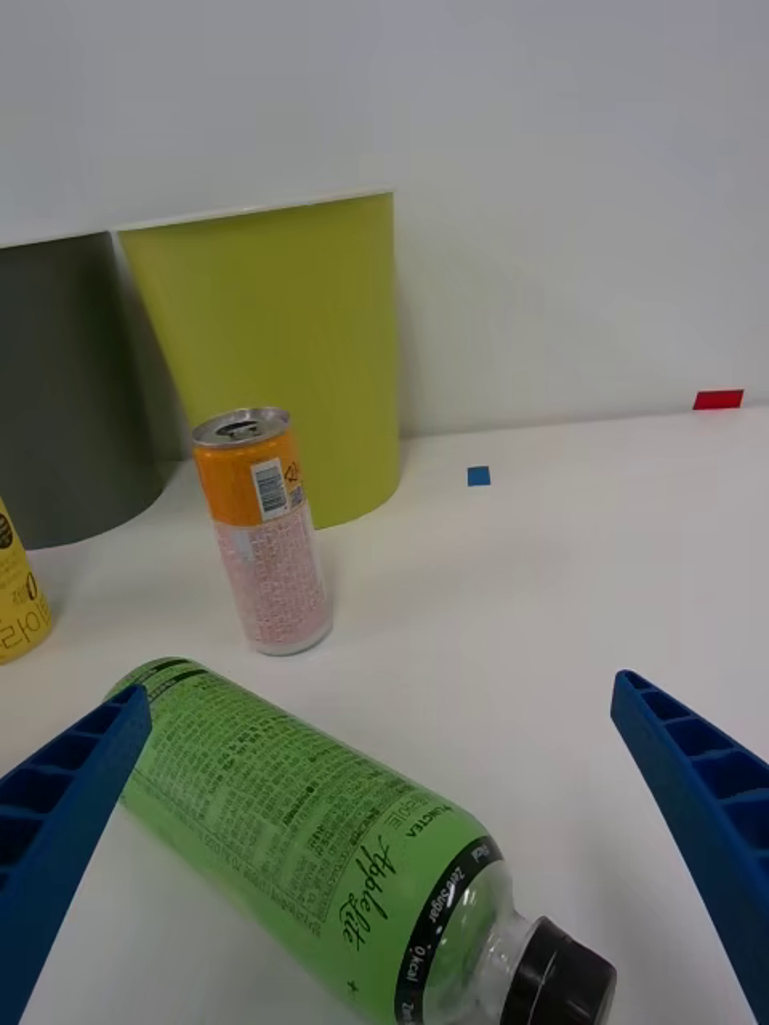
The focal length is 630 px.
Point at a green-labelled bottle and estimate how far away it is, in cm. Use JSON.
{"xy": [321, 835], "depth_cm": 19.1}
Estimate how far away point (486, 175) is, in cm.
52.3
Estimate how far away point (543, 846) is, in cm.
24.4
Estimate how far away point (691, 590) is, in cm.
37.0
